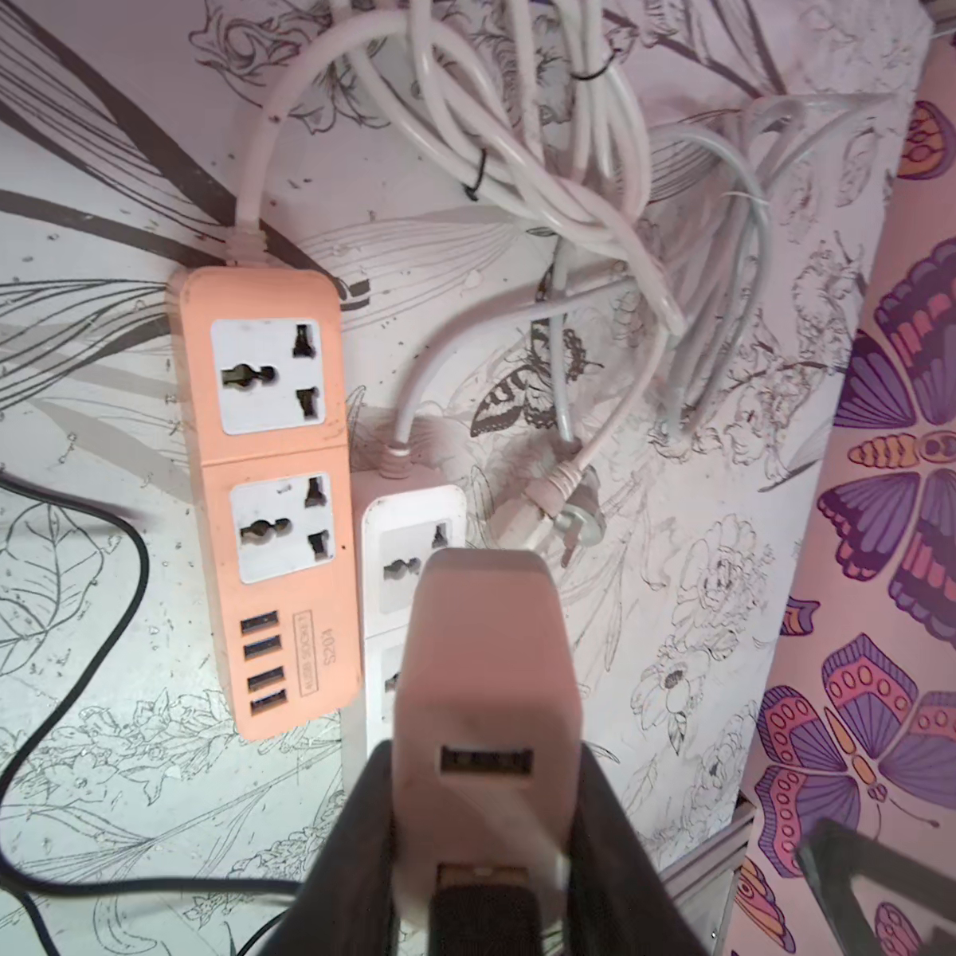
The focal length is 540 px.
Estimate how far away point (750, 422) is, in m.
0.41
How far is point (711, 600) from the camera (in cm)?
43.8
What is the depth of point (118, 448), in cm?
18.2
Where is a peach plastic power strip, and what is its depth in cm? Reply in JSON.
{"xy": [252, 320], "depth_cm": 16.9}
